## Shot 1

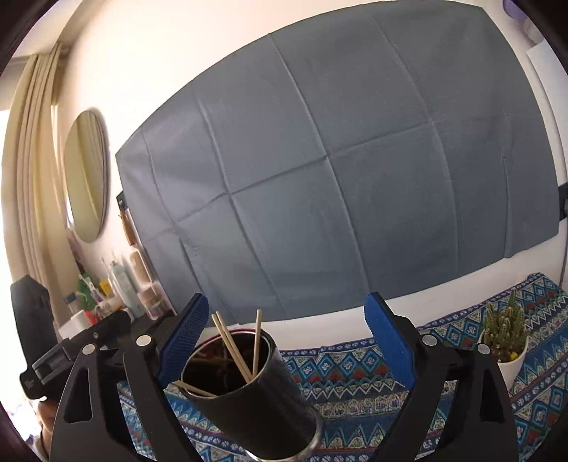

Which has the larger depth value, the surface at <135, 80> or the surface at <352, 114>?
the surface at <135, 80>
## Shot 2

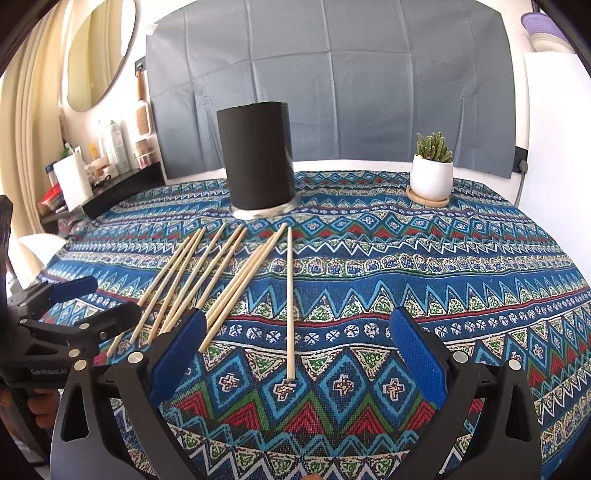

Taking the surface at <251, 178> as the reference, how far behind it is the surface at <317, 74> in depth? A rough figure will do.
about 15 cm
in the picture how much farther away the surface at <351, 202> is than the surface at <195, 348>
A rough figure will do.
about 26 cm
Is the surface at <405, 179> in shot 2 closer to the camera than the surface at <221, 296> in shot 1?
yes
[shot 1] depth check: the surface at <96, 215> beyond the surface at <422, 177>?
yes
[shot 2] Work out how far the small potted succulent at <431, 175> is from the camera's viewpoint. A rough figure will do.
about 30 cm
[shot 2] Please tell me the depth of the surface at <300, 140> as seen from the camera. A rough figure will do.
about 56 cm
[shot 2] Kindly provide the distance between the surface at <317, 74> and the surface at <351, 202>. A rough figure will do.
about 38 cm
